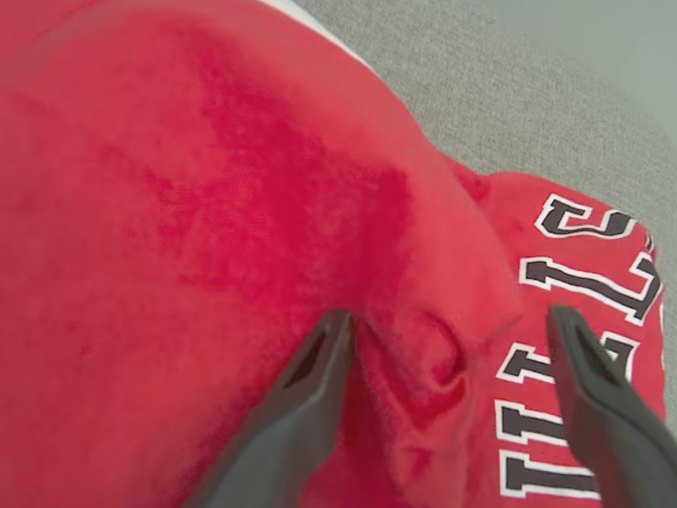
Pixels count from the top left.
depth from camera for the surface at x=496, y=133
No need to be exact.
The depth is 9 in.

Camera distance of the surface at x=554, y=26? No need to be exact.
21 in.

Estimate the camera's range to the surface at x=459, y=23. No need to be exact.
Estimated at 9 in.

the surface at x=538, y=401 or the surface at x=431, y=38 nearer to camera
The surface at x=538, y=401 is in front.

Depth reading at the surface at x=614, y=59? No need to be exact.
Close to 21 in.

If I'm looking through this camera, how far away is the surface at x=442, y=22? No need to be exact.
Estimated at 9 in.

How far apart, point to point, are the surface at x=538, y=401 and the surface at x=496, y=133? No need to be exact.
Approximately 5 in.

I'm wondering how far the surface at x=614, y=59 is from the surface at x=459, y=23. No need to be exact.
About 16 in.

